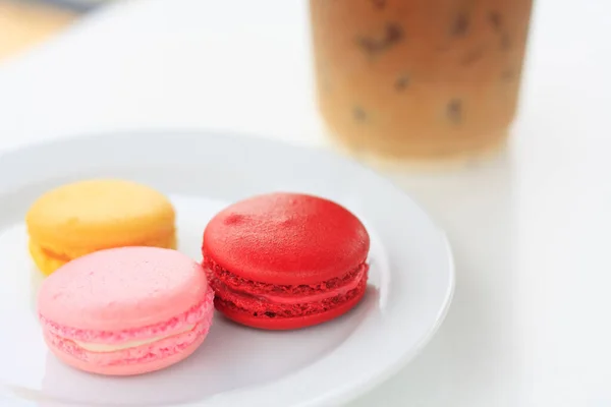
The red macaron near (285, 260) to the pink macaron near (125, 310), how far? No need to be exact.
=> 46 millimeters
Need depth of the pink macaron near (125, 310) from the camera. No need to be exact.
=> 309 millimeters
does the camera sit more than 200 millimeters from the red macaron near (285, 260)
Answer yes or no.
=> yes
